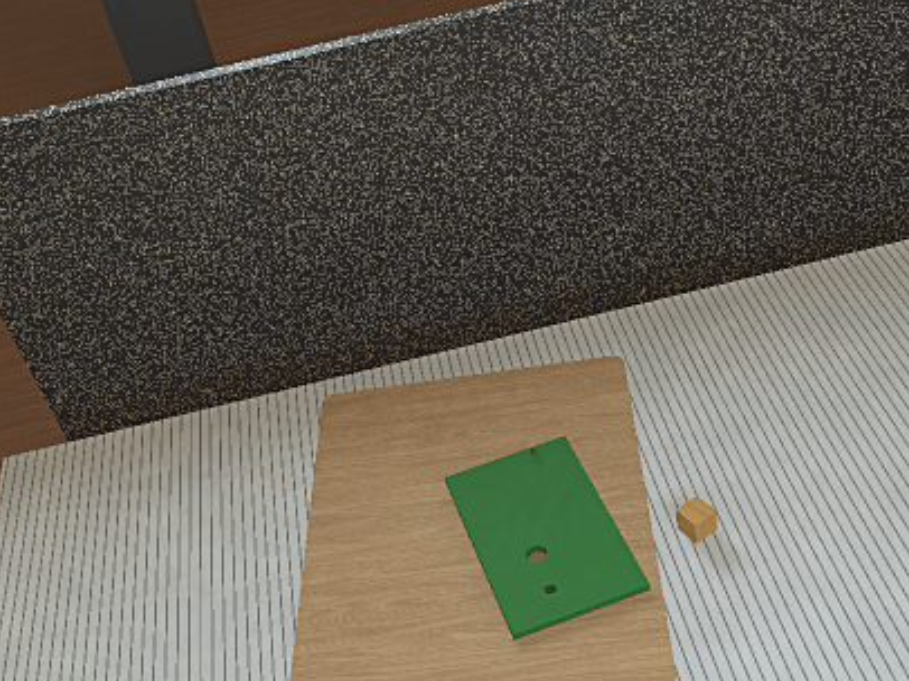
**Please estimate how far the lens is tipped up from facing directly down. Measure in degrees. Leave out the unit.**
52

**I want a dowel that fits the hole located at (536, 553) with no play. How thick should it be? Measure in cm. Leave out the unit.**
1.9

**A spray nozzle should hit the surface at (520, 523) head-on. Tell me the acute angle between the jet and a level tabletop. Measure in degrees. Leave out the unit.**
90

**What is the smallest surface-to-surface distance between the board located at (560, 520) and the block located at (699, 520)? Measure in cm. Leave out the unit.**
5.0

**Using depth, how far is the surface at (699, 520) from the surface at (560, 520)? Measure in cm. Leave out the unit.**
12.9

